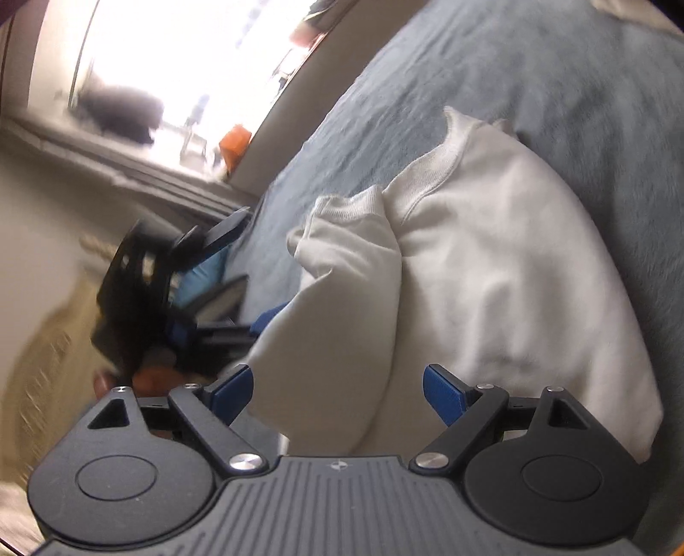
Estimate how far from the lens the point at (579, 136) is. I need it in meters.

0.153 meters

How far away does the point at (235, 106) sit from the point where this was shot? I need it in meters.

1.930 meters

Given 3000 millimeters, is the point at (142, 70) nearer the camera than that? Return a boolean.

true

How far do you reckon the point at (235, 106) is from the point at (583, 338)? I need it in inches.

95.1 inches

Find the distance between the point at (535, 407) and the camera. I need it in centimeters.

7.7 centimeters

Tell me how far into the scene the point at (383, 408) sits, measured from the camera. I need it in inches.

8.7 inches

